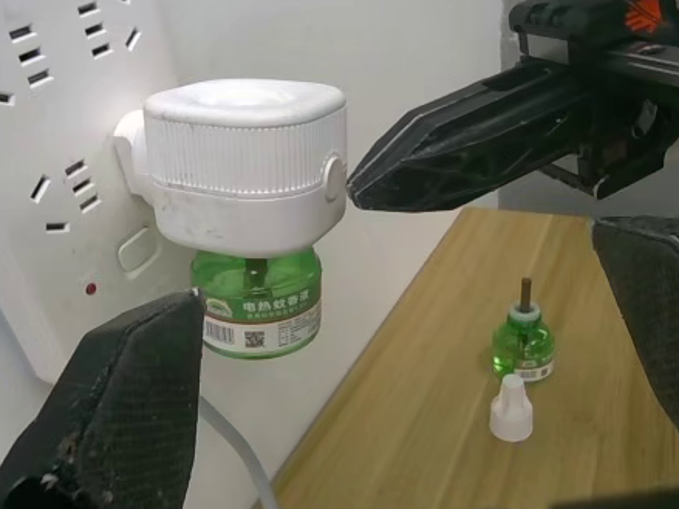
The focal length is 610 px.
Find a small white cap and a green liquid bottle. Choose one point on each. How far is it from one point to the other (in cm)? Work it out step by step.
Small white cap: pixel (512, 406), depth ≈ 39.9 cm
Green liquid bottle: pixel (262, 300), depth ≈ 18.5 cm
Difference across the image ≈ 15.9 cm
Depth difference = 39.9 - 18.5 = 21.4 cm
Total distance = √(difference across the image² + depth difference²) = √(15.9² + 21.4²) = 26.7 cm
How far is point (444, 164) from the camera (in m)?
0.16
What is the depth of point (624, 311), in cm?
9.8
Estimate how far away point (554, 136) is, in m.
0.18
